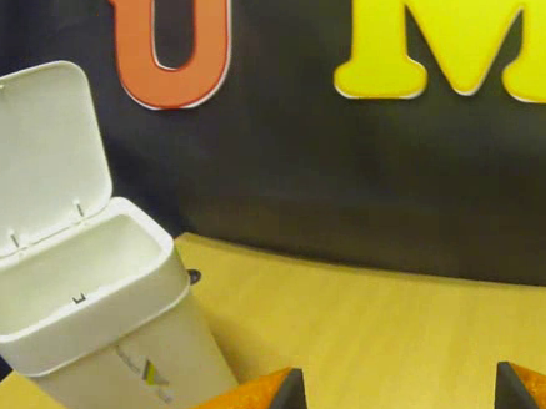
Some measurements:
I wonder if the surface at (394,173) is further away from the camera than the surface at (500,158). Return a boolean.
True
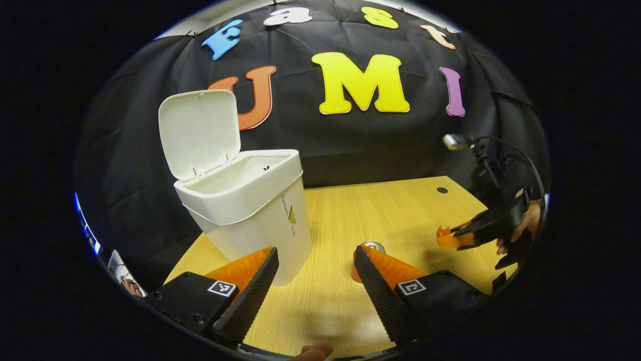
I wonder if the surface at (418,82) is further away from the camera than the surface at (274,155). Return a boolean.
True
